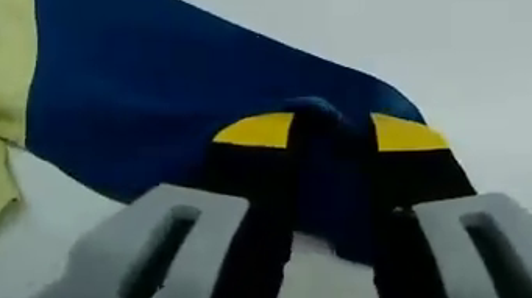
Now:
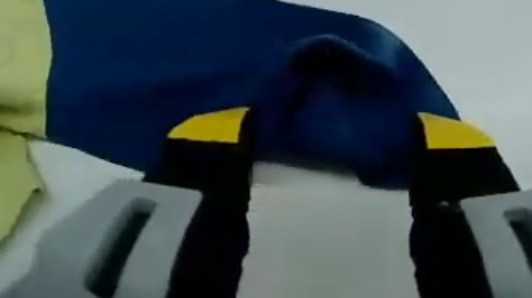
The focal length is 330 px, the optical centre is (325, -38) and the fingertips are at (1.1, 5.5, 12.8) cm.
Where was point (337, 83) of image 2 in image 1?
[318, 141]
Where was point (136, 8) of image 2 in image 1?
[125, 21]
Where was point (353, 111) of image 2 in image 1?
[330, 169]
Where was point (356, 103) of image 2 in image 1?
[332, 159]
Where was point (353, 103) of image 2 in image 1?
[330, 160]
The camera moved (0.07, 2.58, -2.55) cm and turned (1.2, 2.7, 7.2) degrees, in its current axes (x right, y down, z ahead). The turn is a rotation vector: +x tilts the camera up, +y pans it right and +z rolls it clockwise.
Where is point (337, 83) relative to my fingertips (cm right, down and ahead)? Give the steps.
Same point in image 1: (318, 141)
Lens distortion: too large to triangulate
Estimated depth ≈ 15.8 cm
Right of the camera ≈ 0.6 cm
Down from the camera ≈ 6.1 cm
Offset = (right, down, depth) − fingertips = (0.6, 6.1, 15.8) − (1.1, 5.5, 12.8) = (-0.5, 0.6, 3.0) cm
Between the fingers? no
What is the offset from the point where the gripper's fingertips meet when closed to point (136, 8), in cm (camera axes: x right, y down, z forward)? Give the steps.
Same point in image 1: (125, 21)
Lens distortion: too large to triangulate
Estimated depth ≈ 20.0 cm
Right of the camera ≈ -13.1 cm
Down from the camera ≈ 3.2 cm
Offset = (right, down, depth) − fingertips = (-13.1, 3.2, 20.0) − (1.1, 5.5, 12.8) = (-14.2, -2.3, 7.2) cm
Between the fingers? no
